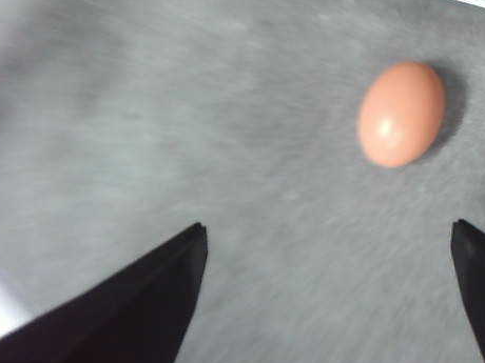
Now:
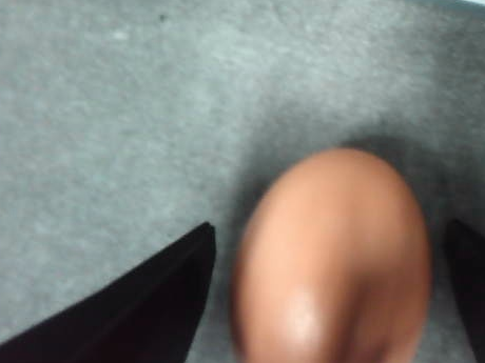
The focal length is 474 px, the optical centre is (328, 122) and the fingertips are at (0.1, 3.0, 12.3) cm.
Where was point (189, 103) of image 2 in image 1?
[351, 48]
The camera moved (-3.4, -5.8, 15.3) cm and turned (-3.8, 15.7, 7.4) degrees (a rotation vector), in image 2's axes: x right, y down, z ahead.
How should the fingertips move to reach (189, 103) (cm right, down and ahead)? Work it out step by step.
Same point in image 1: (351, 48)
Lens distortion: small
Without the rotation = (351, 48) rotated by (3.8, -15.7, -7.4) degrees = (207, 19)
Shift in y = 19 - 103 = -84 px
Pixels from centre = 19 - 122 = -103 px
Depth = (focal length · move down - pixels from centre · move ahead) / shift = (474 · (-5.8) - (-103) · 15.3) / (-84) = (-2749.2 - (-1575.9)) / (-84) = -1173.3 / (-84) = 14.0 cm
Right of the camera = (x - centre x) · depth / focal length = (189 - 328) · 14.0 / 474 = -4.1 cm
Down from the camera = (y - centre y) · depth / focal length = (103 - 122) · 14.0 / 474 = -0.6 cm
From the fingertips = (right, down, depth) - fingertips = (-4.1, -0.6, 14.0) - (0.1, 3.0, 12.3) = (-4.2, -3.6, 1.7) cm
Between the fingers? no
